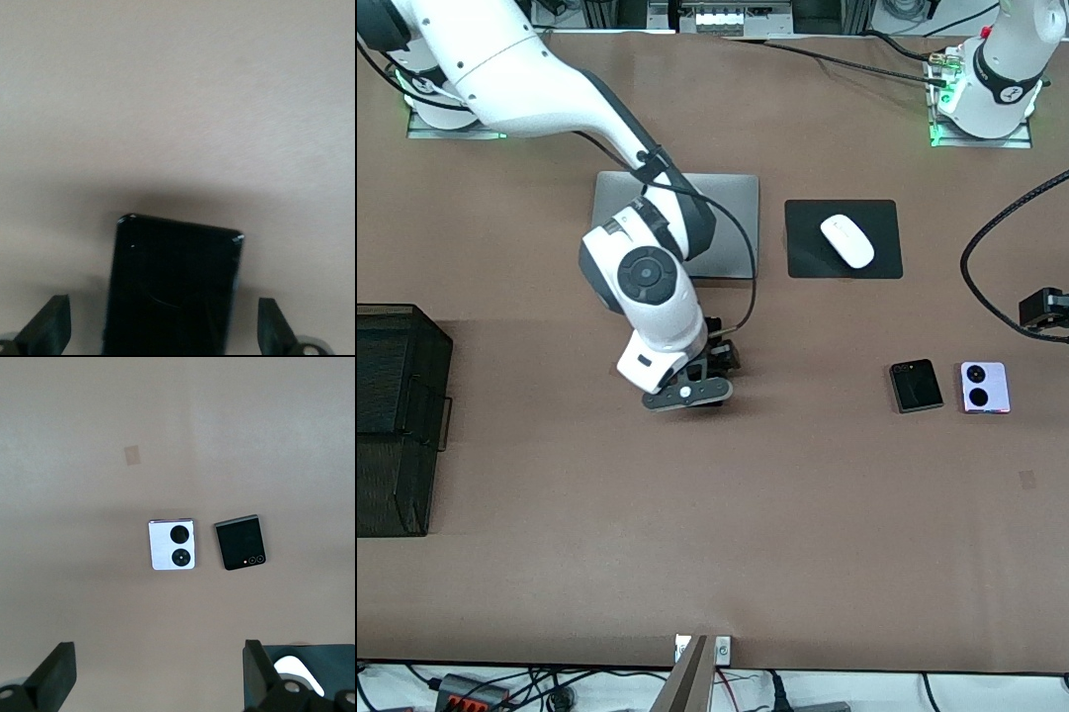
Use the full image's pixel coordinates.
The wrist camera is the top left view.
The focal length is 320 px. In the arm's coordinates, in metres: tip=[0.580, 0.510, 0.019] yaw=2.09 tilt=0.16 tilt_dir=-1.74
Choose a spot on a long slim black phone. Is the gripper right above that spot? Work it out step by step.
Long slim black phone: pixel (170, 302)
Spot straight below the gripper: (171, 294)
Gap right in the picture ~ -0.001 m
Gap up in the picture ~ -0.005 m
Picture right, in the arm's axes = (cos(yaw), sin(yaw)) = (cos(2.09), sin(2.09)) = (-0.496, 0.868)
Picture up, in the arm's axes = (-sin(yaw), cos(yaw)) = (-0.868, -0.496)
Move = gap right * picture right + gap up * picture up = -0.001 * (-0.496, 0.868) + (-0.005) * (-0.868, -0.496) = (0.005, 0.002) m
New position = tip + move = (0.580, 0.510) + (0.005, 0.002) = (0.585, 0.512) m
Length of the move = sqrt(0.005**2 + 0.002**2) = 0.005 m
Lined up (within 0.02 m)? 0.005 < 0.02, so yes
